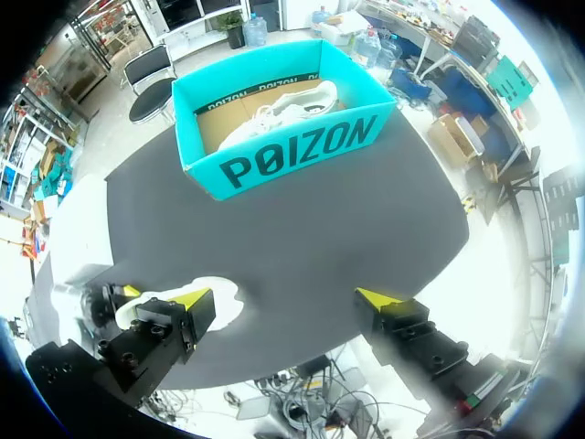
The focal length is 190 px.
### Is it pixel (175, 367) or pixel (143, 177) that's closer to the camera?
pixel (175, 367)

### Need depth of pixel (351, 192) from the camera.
40.4 cm

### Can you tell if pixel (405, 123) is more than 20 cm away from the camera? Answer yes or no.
yes

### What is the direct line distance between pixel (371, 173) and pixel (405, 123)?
24.5 cm

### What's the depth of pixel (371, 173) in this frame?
41.2 cm

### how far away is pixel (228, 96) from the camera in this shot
43.5 cm

